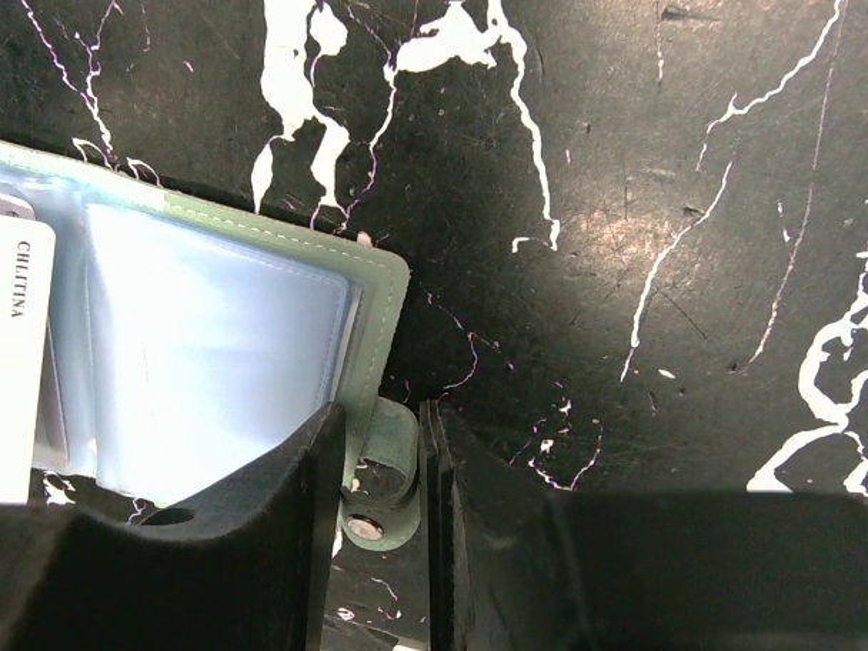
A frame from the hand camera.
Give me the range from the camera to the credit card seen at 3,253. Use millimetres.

127 mm

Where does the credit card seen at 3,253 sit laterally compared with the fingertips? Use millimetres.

85 mm left

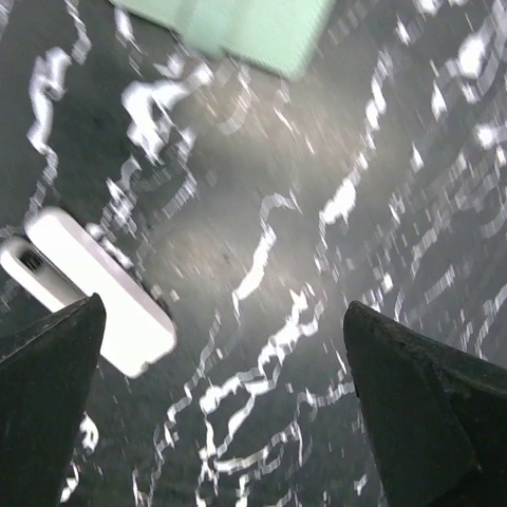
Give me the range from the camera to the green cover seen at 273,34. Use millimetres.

209 mm

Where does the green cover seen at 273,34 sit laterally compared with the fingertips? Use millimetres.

24 mm right

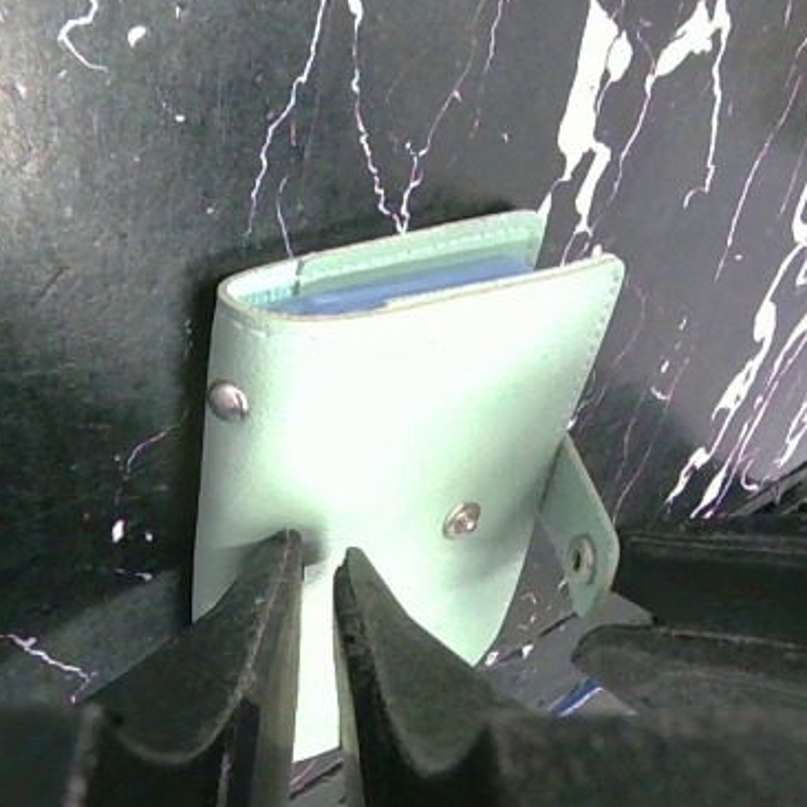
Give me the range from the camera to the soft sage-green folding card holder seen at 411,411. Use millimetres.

140 mm

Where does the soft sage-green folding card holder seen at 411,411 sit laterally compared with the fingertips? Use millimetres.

16 mm right

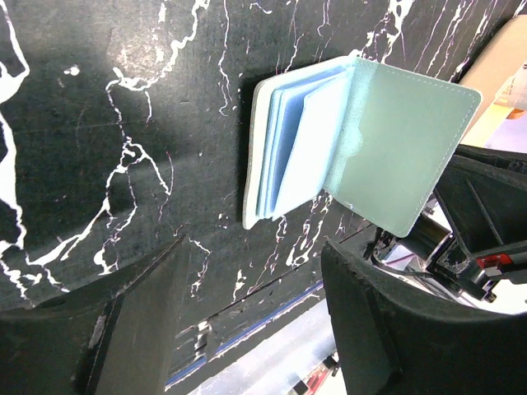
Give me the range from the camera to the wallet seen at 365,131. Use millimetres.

216 mm

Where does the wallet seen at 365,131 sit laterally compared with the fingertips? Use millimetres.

73 mm right

